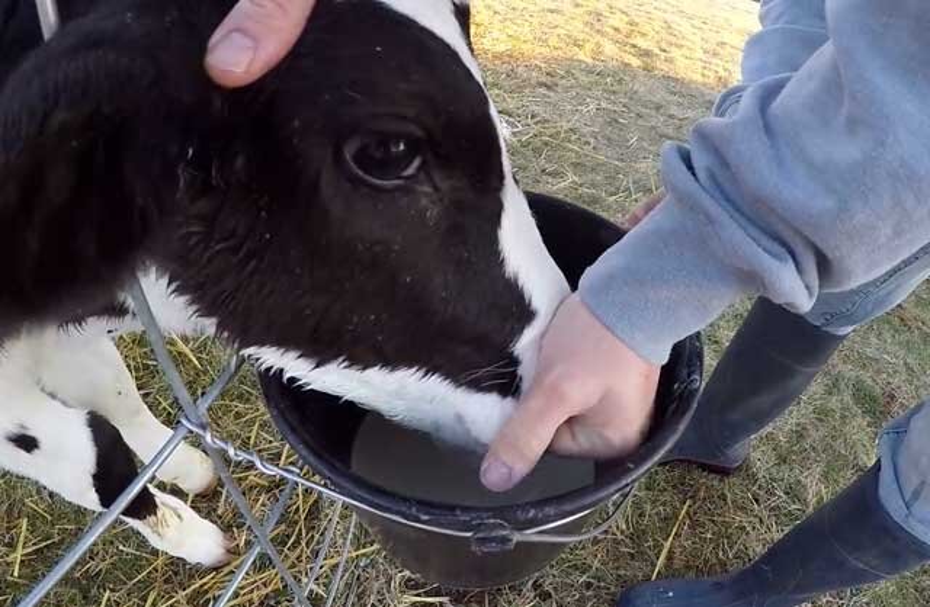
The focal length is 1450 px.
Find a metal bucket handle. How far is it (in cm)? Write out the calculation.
Location: (478, 538)
Opposite edges: (182, 420), (609, 529)
Size in pixels = √((609 − 182)² + (529 − 420)²) = 441 px
Physical size ≈ 31.2 cm
Distance from the camera = focal length × physical size ÷ size in pixels = 1450 × 31.2 ÷ 441 = 102.6 cm
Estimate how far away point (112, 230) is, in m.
1.005
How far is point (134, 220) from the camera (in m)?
1.008
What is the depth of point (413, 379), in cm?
111.1
